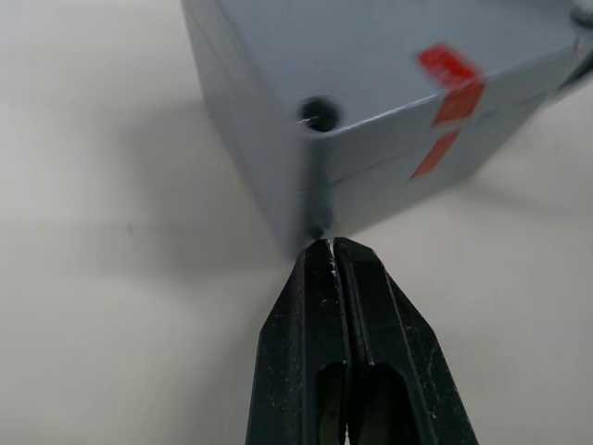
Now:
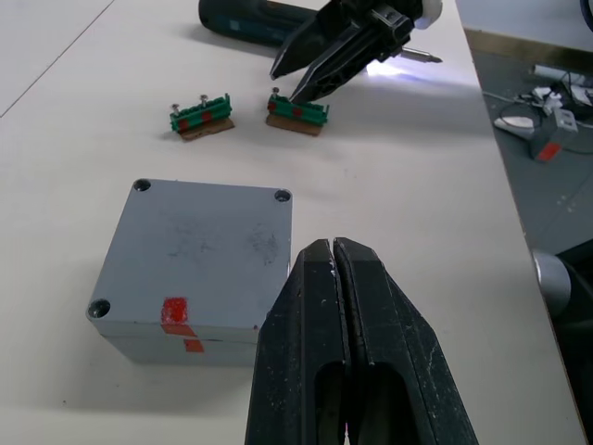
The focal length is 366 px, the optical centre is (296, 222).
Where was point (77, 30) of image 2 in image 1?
out of view
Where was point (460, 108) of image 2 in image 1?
out of view
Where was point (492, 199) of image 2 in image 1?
out of view
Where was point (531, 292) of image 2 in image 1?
out of view
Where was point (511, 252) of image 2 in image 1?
out of view
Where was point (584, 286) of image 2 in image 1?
out of view
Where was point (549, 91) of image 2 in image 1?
out of view
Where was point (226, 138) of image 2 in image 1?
out of view
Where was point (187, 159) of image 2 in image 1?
out of view
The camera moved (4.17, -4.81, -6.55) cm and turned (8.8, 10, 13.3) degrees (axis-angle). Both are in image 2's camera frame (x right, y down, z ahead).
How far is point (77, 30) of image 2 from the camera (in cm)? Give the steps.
Same point in image 1: out of view, so can't triangulate
Depth by eye ≈ 35.1 cm
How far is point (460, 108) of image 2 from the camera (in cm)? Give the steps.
Same point in image 1: out of view, so can't triangulate
Depth by eye ≈ 34.5 cm
